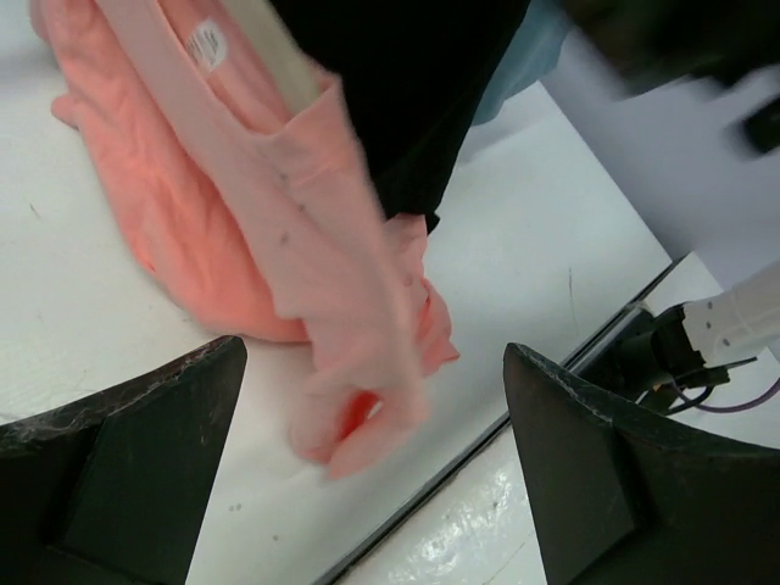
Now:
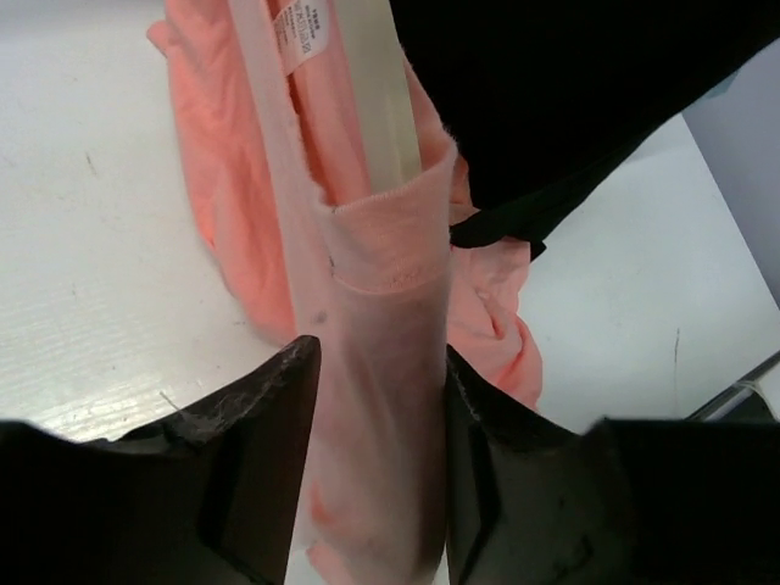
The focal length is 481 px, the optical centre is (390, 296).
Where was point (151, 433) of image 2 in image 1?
on the gripper
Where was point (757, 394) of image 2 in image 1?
[645, 310]
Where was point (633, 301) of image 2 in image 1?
[526, 252]
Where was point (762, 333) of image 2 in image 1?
[644, 261]
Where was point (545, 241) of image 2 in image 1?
[437, 212]
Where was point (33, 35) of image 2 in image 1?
out of view
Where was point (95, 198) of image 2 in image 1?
[44, 238]
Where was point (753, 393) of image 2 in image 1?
[642, 310]
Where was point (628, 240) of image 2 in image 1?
[514, 202]
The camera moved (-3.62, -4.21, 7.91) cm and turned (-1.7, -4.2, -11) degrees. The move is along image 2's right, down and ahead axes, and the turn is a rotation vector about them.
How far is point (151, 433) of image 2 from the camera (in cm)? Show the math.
Match in image 1: it moves with the camera, so can't triangulate
Depth by eye ≈ 7.6 cm
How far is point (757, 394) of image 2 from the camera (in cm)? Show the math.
Match in image 1: (645, 310)
Lens distortion: small
Corrected for the turn = (645, 310) rotated by (1.7, 4.2, 11) degrees = (685, 350)
Parallax in x = 685 − 757 = -72 px
Pixels from centre = 685 − 390 = 295 px
Depth = (focal length × move right − pixels from centre × move ahead) ÷ parallax = (481 × (-3.62) − 295 × 7.91) ÷ (-72) = (-1741.22 − 2333.45) ÷ (-72) = -4074.67 ÷ (-72) = 56.6 cm
